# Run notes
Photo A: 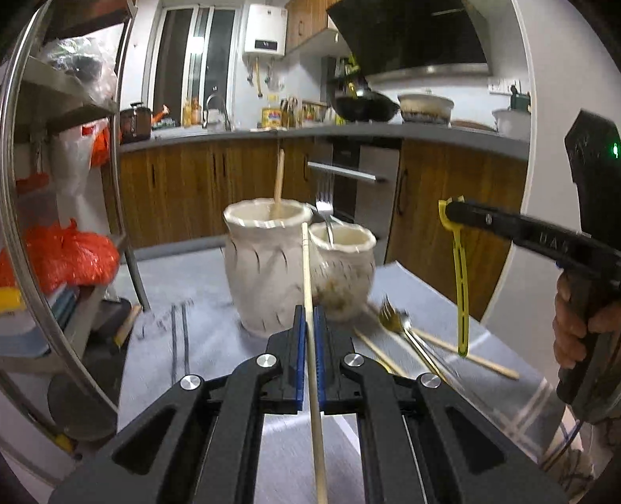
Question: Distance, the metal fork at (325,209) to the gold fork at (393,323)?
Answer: 0.166 m

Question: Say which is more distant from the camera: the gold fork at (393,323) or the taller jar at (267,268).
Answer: the gold fork

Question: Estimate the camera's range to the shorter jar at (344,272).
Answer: 0.252 m

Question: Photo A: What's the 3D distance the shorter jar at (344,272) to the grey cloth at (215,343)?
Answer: 0.160 m

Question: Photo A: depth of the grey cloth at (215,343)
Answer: 0.237 m

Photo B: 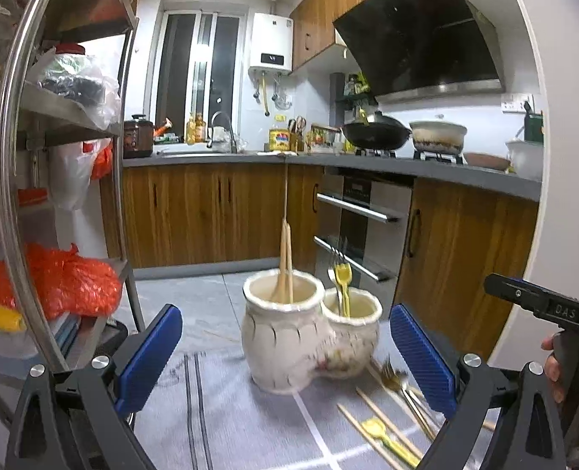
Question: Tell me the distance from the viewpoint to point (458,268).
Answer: 0.566 m

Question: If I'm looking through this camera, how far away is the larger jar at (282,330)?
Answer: 0.239 m

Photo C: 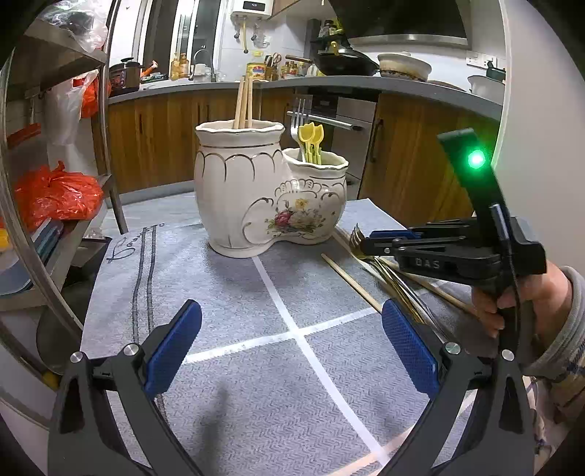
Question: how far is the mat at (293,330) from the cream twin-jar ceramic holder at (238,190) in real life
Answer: 0.125 m

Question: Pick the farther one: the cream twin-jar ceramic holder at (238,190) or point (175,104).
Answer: point (175,104)

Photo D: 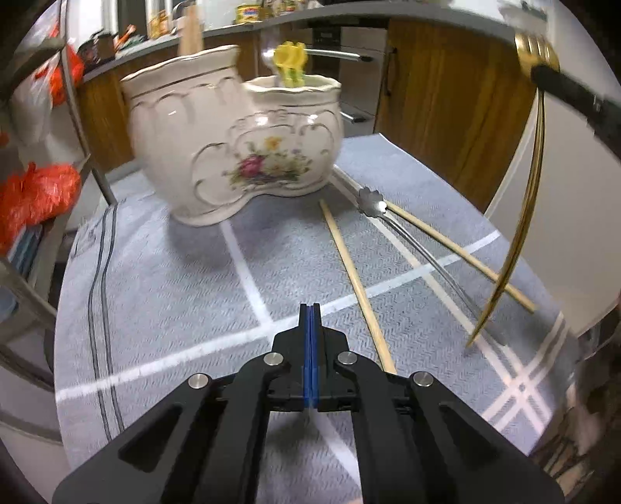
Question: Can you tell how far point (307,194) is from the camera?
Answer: 0.213 m

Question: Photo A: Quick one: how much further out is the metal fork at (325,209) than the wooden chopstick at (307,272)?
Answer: 0.151 m

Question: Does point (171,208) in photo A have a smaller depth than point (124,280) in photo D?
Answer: no

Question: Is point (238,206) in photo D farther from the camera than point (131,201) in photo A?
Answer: no

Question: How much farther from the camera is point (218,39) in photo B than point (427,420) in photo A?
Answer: 1.752 m

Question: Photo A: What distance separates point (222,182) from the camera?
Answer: 1.464 m

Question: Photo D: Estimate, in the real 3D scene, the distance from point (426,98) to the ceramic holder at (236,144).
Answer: 0.529 m

